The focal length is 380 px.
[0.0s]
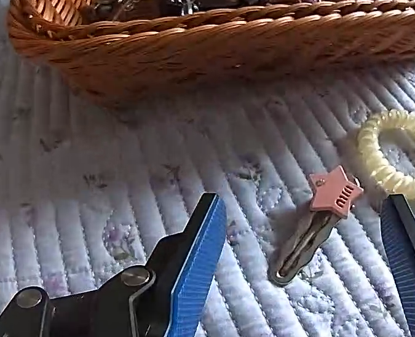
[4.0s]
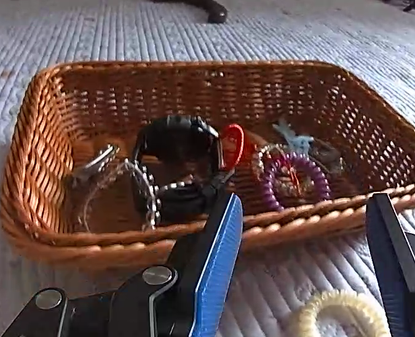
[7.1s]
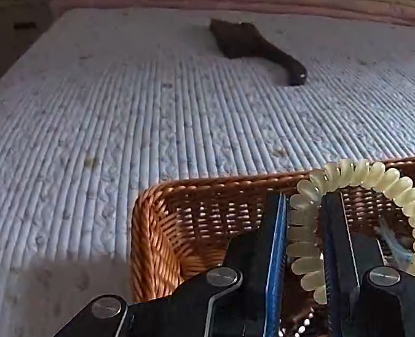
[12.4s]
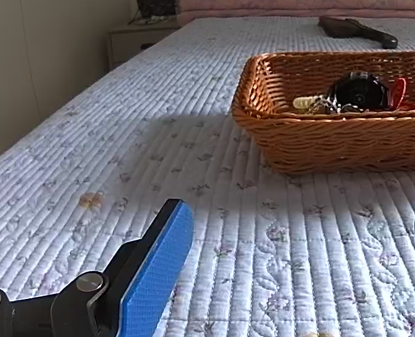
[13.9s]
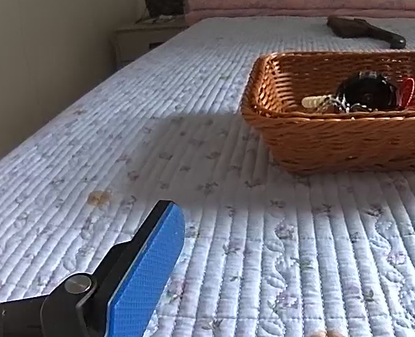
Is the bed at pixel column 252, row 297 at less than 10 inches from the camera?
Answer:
Yes
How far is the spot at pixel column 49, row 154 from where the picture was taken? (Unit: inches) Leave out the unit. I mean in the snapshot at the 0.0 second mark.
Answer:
6.7
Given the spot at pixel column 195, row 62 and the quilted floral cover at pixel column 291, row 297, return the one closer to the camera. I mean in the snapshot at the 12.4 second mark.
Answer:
quilted floral cover at pixel column 291, row 297
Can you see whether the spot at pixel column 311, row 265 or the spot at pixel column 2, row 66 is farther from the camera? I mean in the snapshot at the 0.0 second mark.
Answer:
spot at pixel column 2, row 66
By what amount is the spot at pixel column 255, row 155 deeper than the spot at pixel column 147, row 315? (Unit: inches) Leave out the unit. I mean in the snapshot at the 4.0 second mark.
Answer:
8.1
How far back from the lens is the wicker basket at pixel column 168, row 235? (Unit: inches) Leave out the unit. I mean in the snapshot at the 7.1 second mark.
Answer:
12.1
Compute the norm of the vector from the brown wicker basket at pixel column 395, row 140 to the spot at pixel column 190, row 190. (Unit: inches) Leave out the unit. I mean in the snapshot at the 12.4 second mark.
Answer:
6.4
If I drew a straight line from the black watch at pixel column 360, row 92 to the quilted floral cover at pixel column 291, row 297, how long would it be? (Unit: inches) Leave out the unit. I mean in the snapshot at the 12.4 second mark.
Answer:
8.3
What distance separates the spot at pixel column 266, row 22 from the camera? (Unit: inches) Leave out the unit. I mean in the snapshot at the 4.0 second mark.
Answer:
26.5
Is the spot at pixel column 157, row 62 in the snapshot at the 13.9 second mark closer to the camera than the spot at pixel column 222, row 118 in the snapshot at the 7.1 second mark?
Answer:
No
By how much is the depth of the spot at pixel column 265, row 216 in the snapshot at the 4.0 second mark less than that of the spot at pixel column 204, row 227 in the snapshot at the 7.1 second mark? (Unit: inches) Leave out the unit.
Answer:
5.4
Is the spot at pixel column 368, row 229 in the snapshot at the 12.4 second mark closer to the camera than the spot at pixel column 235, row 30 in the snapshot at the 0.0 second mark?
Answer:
No
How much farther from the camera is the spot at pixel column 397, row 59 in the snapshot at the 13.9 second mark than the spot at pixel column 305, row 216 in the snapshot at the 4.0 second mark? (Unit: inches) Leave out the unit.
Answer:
7.0
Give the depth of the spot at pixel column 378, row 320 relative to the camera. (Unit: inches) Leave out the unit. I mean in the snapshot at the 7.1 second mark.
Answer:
2.9
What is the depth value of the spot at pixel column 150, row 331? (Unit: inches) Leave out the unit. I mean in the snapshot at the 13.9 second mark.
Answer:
7.4
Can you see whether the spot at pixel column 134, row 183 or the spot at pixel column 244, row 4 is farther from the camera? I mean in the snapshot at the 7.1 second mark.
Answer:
spot at pixel column 244, row 4
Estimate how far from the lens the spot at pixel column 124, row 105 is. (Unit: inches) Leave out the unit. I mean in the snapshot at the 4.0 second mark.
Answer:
12.3
